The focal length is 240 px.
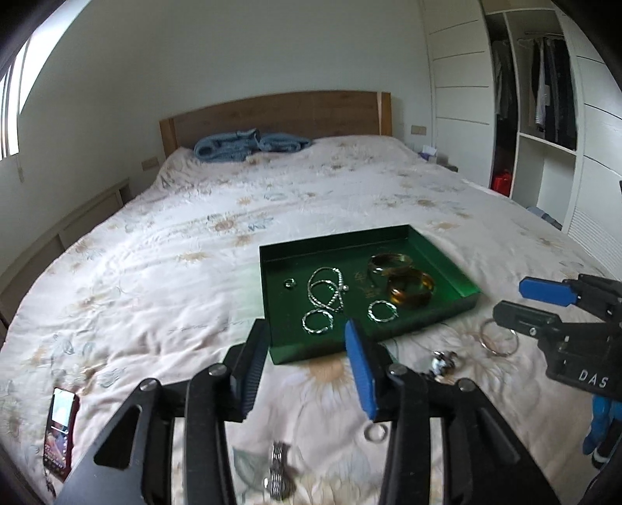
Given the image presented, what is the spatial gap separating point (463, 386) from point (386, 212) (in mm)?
566

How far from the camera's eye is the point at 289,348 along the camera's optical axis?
0.243 metres

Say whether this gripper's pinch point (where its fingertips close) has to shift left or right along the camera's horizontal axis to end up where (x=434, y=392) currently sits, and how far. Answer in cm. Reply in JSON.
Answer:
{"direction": "right", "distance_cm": 4.5}

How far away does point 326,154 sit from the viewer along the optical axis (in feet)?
4.278

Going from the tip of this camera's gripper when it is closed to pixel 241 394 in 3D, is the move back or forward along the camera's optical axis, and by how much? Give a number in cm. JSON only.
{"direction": "back", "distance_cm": 6.0}

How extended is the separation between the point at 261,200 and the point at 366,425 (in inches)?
27.36

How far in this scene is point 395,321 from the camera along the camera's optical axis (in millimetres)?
262

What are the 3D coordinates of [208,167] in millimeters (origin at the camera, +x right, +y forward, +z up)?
(-599, 1279, 567)

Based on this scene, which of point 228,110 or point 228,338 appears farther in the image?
point 228,110

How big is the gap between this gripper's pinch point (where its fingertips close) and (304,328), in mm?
172

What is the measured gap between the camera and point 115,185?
141.4 centimetres

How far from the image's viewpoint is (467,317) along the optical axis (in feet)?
0.907

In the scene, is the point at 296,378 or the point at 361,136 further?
the point at 361,136

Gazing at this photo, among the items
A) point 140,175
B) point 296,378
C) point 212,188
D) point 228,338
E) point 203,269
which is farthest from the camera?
point 140,175

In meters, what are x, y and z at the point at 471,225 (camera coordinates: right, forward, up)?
(0.415, 0.499, 0.092)

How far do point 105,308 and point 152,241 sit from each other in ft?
0.914

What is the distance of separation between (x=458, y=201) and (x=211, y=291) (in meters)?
0.744

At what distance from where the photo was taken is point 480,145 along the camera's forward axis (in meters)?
1.287

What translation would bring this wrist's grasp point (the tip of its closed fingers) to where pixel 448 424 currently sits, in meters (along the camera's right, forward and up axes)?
(0.048, -0.074, -0.020)

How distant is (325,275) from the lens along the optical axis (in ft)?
1.257

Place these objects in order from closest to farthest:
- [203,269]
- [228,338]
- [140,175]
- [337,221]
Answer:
[228,338] → [203,269] → [337,221] → [140,175]

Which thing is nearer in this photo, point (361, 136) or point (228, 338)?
point (228, 338)

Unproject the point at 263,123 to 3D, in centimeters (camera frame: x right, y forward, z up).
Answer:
(-33.2, 155.3, 102.7)

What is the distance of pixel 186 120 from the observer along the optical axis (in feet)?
4.695

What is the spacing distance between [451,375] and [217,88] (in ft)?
6.693

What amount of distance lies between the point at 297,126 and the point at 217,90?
71.2 centimetres

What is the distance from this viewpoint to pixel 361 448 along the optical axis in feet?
0.542
